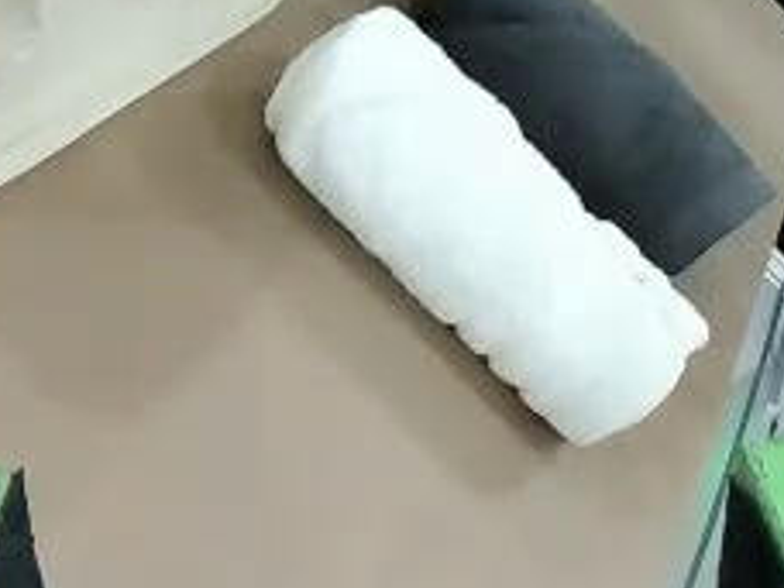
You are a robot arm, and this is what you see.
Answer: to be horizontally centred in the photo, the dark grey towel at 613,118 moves left.
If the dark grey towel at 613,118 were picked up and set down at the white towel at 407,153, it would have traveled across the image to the left.
